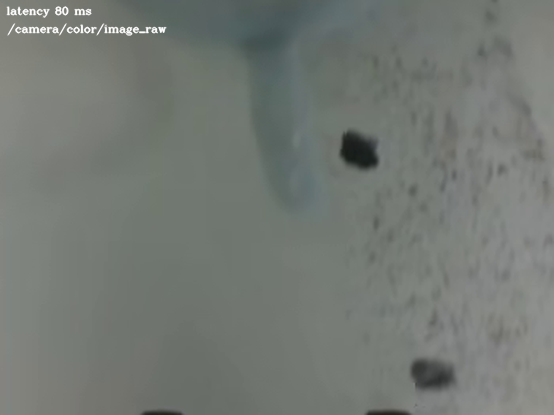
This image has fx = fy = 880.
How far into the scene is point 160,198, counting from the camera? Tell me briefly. Roughly 9.0 inches from the viewpoint.
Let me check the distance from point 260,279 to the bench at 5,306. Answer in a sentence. It comes to 2.8 inches.
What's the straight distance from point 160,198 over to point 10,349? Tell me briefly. Close to 2.4 inches.
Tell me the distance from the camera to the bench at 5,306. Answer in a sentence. The camera is 9.4 inches from the bench at 5,306.
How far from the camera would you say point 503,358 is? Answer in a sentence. It's 9.1 inches away.
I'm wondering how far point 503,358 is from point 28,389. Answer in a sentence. I get 5.0 inches.
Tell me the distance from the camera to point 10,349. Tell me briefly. Estimated at 9.5 inches.
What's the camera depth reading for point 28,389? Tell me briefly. 9.5 inches from the camera.
